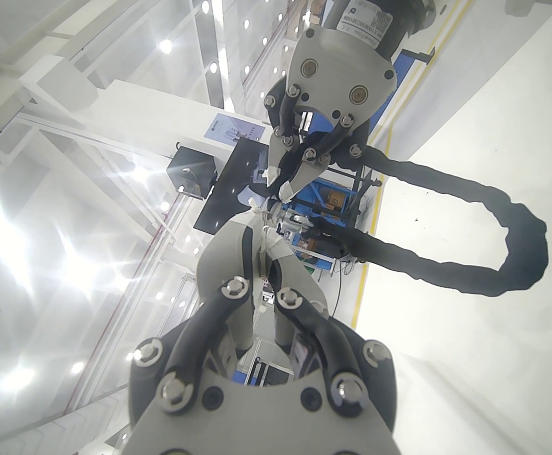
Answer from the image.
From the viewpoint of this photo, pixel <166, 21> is 463 cm away.
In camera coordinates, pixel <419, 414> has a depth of 33 cm.
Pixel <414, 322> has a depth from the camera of 45 cm.
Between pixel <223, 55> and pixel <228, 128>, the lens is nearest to pixel <228, 128>.
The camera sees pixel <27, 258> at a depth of 346 cm.
